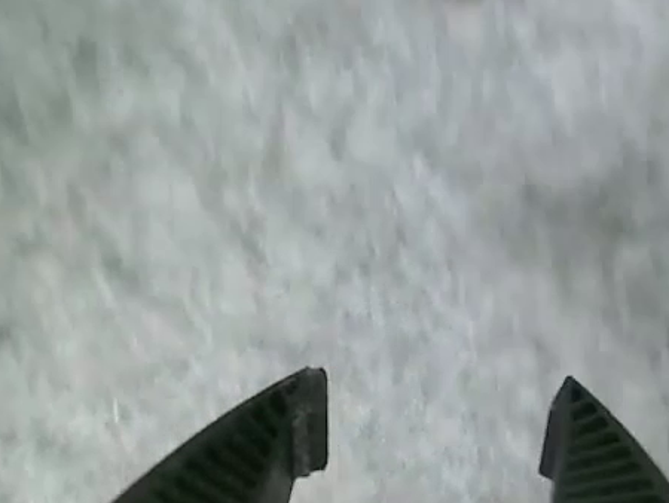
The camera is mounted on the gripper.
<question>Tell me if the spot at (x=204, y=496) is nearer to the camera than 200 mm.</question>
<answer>yes</answer>
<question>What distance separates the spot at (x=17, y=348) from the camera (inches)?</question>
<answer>approximately 7.8 in</answer>
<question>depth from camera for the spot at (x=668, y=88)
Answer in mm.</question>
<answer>approximately 169 mm</answer>
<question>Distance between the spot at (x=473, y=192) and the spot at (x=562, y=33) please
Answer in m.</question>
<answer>approximately 0.045 m</answer>
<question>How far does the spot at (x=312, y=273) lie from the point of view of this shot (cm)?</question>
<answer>approximately 18.8 cm</answer>
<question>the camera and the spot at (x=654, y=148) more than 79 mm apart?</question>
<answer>yes</answer>
